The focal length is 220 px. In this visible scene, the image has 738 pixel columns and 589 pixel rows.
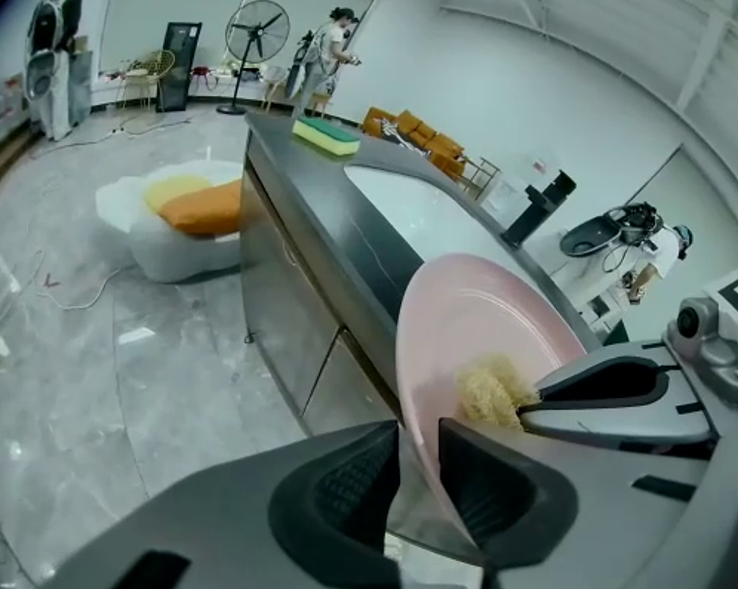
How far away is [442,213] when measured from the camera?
44.5 centimetres

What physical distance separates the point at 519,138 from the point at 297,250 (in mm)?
3182

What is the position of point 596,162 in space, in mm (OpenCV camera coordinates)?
(2353, -1543, 1471)

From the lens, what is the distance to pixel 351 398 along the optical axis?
0.858 feet

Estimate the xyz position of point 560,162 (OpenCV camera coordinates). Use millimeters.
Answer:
(2077, -1589, 1770)

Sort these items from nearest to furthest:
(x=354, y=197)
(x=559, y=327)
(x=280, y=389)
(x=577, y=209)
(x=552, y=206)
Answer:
(x=559, y=327), (x=354, y=197), (x=552, y=206), (x=280, y=389), (x=577, y=209)

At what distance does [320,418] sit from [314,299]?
27.6 cm

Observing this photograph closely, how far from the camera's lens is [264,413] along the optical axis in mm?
626

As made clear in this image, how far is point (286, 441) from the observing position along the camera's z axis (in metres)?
0.591

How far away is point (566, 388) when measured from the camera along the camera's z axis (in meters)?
0.095

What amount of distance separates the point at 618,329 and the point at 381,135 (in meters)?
3.808

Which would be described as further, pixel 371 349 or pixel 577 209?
pixel 577 209

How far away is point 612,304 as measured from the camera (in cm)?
130.0

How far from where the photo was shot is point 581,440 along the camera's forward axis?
2.47 inches

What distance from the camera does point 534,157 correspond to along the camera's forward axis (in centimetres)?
198.5

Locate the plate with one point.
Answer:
(477,324)

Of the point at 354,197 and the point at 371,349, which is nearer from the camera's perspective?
the point at 371,349

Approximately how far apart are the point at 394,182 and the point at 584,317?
2339 millimetres
